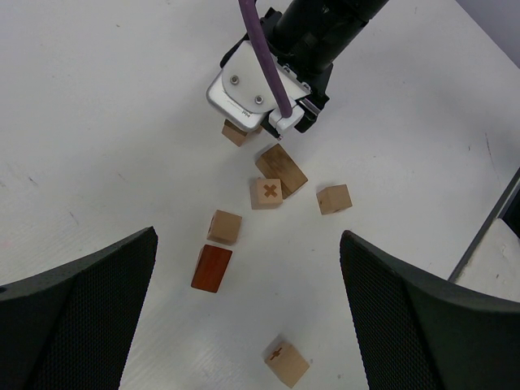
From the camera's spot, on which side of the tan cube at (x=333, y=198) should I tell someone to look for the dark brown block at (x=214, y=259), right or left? left
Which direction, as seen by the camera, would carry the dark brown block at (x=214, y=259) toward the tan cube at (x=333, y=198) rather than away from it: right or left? right
